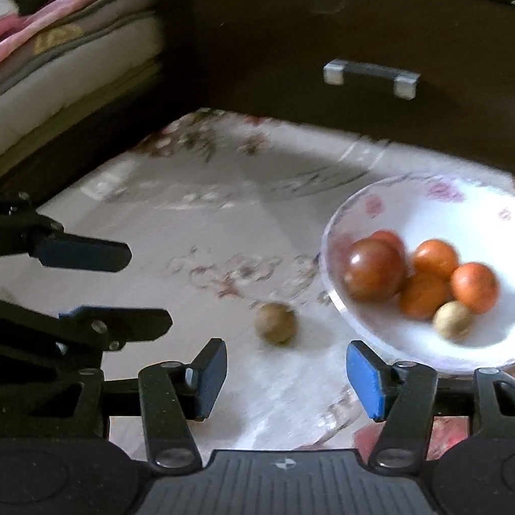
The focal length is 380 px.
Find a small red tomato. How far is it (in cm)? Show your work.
Position in the image: (374, 275)
Endpoints: (367, 301), (383, 242)
Size in the image = sqrt((383 - 367)^2 + (301 - 242)^2) = 61 px
Actual size: about 3.8 cm
Distance = focal length * actual size / size in the image = 380 * 3.8 / 61 = 23.7 cm
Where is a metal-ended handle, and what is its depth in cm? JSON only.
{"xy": [405, 81], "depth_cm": 30.3}
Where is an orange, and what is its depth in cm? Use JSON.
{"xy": [475, 285], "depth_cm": 21.8}
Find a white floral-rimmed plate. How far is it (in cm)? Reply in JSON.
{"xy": [492, 230], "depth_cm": 27.6}
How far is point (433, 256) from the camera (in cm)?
24.1
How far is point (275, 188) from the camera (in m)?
0.36
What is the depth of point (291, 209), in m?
0.34
